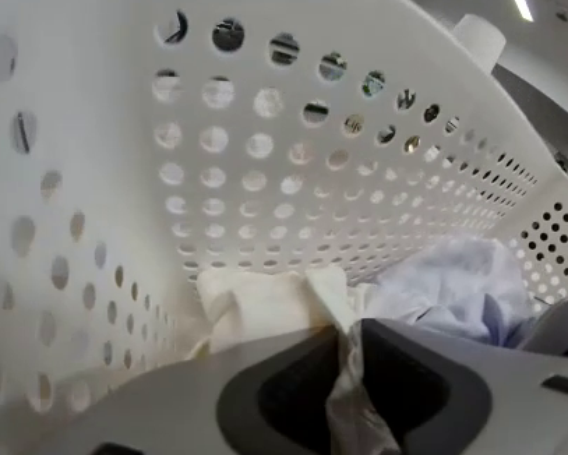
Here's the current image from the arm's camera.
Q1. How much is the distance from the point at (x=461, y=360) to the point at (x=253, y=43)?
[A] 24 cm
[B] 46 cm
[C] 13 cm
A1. C

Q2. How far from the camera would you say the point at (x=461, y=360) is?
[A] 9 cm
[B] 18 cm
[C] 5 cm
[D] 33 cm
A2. C

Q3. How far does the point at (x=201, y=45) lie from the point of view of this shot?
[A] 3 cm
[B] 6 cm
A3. B

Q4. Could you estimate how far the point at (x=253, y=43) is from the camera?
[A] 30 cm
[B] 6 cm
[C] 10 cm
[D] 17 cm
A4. B

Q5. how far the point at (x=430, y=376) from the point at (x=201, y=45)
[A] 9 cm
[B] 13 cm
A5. B

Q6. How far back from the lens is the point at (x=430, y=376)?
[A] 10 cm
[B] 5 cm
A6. B

